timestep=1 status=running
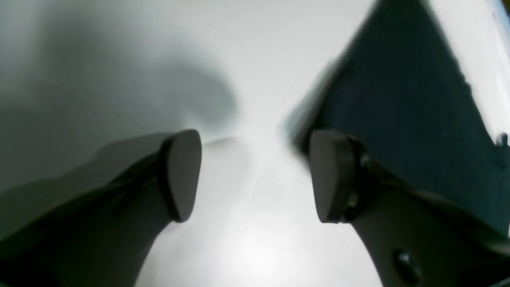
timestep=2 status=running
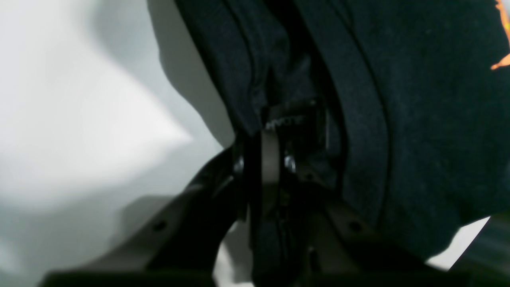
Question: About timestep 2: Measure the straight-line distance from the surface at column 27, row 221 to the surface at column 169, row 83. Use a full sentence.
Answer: A straight line from the surface at column 27, row 221 to the surface at column 169, row 83 would be 11.0 cm long.

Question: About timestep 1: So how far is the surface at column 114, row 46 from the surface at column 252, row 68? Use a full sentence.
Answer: The surface at column 252, row 68 lies at a distance from the surface at column 114, row 46 of about 8.2 cm.

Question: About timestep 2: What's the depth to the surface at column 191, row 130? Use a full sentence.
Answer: From where the picture was taken, the surface at column 191, row 130 is about 13.0 cm away.

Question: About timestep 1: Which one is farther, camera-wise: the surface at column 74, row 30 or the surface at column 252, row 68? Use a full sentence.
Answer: Given the surface at column 74, row 30 and the surface at column 252, row 68, the farther one from the lens is the surface at column 252, row 68.

